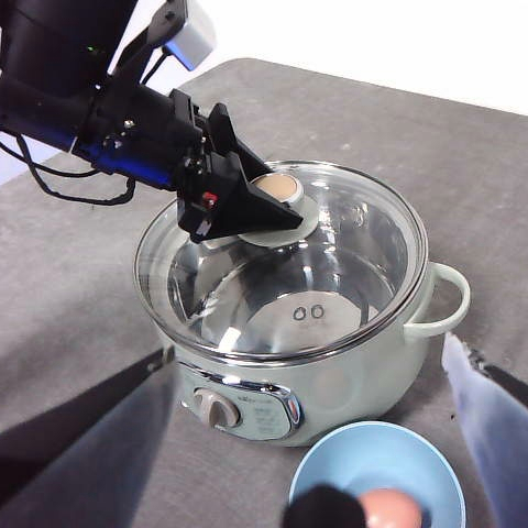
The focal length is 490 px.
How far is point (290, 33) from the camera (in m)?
0.974
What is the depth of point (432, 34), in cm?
79.4
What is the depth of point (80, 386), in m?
0.503
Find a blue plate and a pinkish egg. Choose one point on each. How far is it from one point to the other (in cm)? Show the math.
Blue plate: at (319, 473), depth: about 38.3 cm
Pinkish egg: at (392, 508), depth: about 35.3 cm
Offset in the image plane: about 5.3 cm
Depth offset = 38.3 - 35.3 = 3.0 cm
Distance = sqrt(offset in the image plane^2 + depth offset^2) = sqrt(5.3^2 + 3.0^2) = 6.1 cm
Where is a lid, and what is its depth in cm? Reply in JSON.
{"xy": [319, 275], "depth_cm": 51.3}
